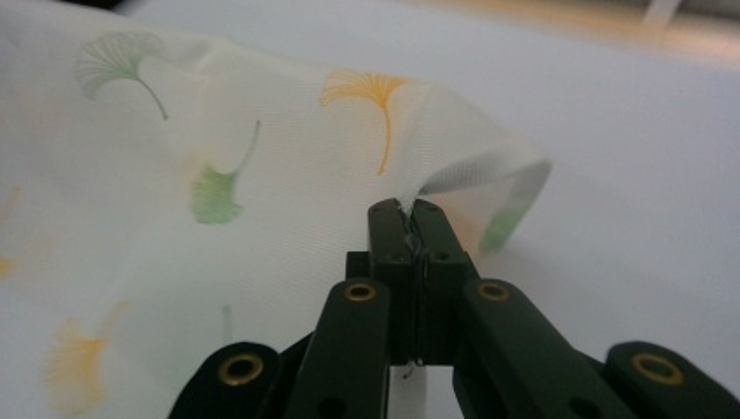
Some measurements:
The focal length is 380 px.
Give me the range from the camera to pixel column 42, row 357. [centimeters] 21 centimeters
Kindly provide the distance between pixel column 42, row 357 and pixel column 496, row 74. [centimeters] 35 centimeters
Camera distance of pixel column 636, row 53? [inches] 11 inches
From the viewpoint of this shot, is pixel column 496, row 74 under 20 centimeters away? No
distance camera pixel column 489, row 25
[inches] 13 inches
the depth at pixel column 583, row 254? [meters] 0.21 meters
